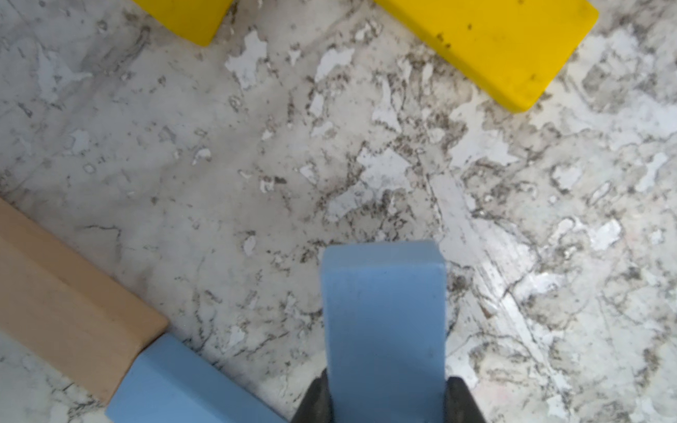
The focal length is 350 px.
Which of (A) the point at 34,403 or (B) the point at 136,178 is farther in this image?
(A) the point at 34,403

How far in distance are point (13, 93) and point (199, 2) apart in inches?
3.28

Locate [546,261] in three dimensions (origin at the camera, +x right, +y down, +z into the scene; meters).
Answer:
(0.070, 0.016, 0.111)

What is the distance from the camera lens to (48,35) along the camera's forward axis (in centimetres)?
12.9

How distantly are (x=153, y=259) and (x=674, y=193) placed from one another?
0.591 feet

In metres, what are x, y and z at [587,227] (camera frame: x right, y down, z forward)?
(0.082, 0.005, 0.106)

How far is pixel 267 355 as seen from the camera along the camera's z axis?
139 millimetres

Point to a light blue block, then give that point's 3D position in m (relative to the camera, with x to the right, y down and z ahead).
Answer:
(383,309), at (0.010, 0.020, 0.076)

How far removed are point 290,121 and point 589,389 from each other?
13.7cm

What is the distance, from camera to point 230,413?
131mm

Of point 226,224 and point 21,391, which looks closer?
point 226,224

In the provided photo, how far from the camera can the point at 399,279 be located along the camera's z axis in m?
0.074

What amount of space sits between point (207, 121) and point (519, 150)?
10.5 centimetres

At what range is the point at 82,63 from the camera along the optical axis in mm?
128

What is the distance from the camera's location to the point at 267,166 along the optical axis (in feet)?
0.404

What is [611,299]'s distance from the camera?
110 mm

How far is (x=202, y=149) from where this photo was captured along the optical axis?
126 millimetres
